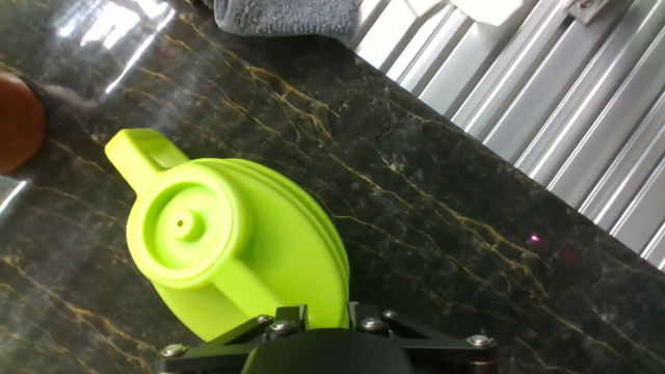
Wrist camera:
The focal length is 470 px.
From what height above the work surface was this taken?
~46.9cm
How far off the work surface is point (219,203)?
~16.3cm
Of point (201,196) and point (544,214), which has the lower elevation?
Point (544,214)
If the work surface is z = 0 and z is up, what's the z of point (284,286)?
~14.5cm
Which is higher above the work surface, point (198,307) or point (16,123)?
Point (198,307)
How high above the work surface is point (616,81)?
~0.0cm
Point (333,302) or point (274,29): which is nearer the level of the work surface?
Point (274,29)
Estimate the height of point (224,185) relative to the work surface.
~16.4cm
